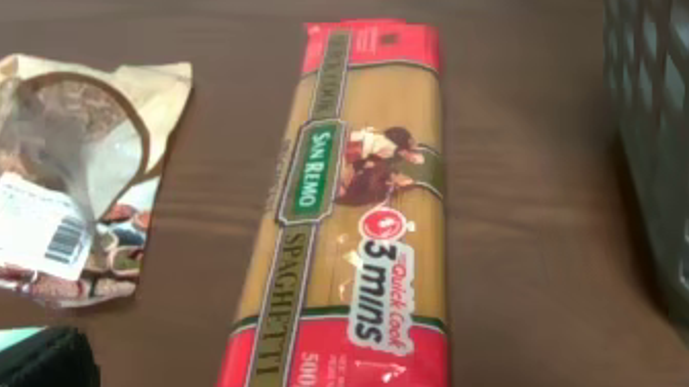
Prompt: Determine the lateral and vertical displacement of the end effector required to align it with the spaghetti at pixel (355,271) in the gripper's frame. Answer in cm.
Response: 2.2cm to the left / 9.9cm down

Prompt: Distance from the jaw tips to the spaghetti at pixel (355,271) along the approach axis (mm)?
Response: 148mm

